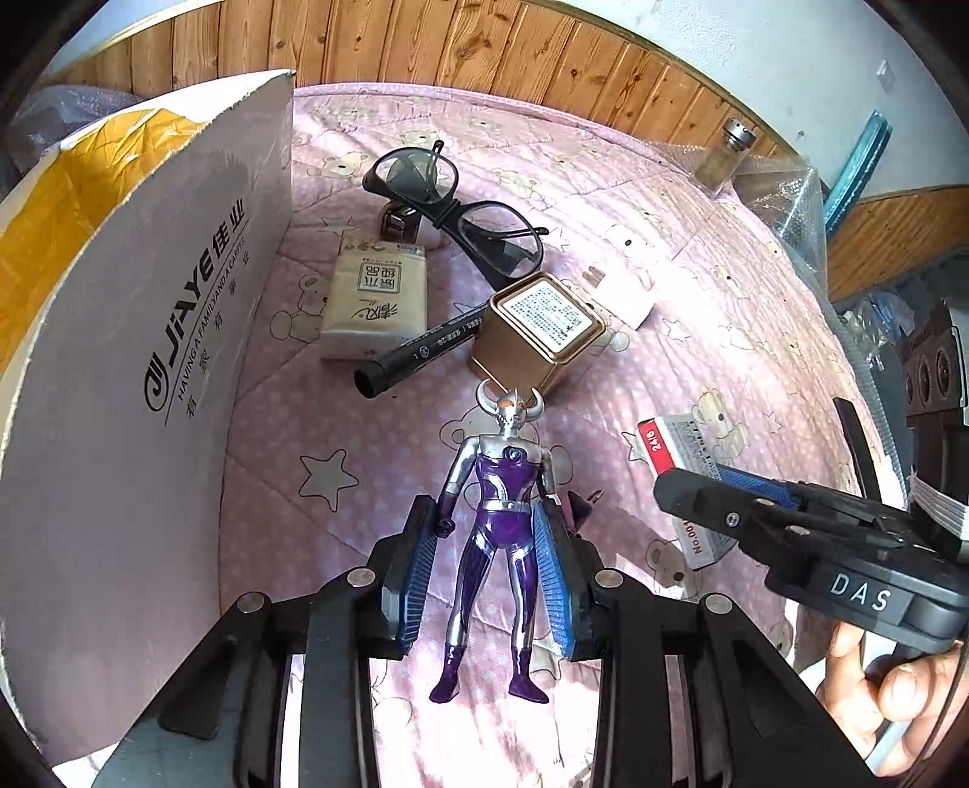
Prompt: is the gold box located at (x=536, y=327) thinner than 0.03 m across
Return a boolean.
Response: False

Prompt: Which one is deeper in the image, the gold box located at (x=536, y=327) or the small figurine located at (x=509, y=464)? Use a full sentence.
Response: Of the small figurine located at (x=509, y=464) and the gold box located at (x=536, y=327), the more distant from the viewpoint is the gold box.

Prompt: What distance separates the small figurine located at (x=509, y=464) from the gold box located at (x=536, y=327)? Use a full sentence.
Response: The direct distance between the small figurine located at (x=509, y=464) and the gold box located at (x=536, y=327) works out to 0.08 m.

